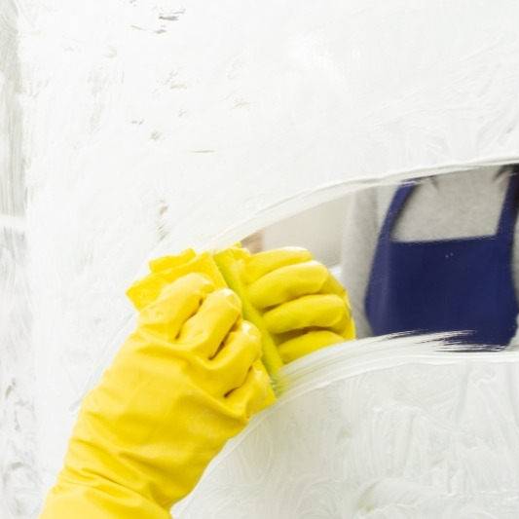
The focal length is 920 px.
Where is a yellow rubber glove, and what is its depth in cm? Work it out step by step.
Position in the image: (163, 406)
Edge pixels: (85, 517), (237, 297)
Size in pixels = √((237 - 85)² + (517 - 297)²) = 267 px
True size ≈ 17.5 cm
Depth = focal length · true size / size in pixels = 920 · 17.5 / 267 = 60.3 cm
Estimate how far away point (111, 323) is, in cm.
72.6
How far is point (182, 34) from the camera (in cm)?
69.8
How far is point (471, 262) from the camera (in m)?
0.592
